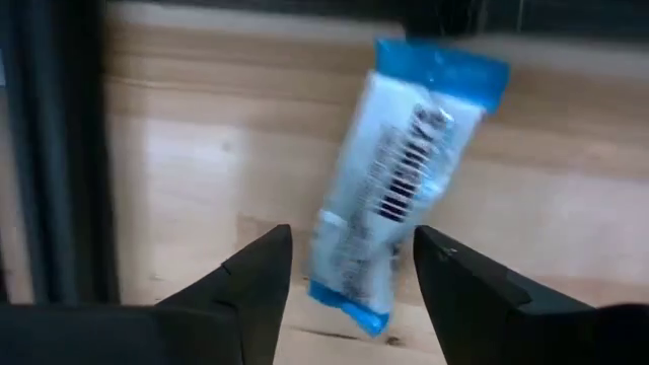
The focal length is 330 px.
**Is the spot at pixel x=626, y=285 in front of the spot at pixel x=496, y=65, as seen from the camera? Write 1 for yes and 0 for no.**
0

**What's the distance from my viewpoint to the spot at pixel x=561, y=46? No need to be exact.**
10 cm.

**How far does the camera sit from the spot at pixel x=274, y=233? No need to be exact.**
10 cm.

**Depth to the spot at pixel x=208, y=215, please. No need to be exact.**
12 cm.

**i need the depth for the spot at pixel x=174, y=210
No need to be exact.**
13 cm.

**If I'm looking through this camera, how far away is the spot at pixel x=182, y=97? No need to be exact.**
11 cm.

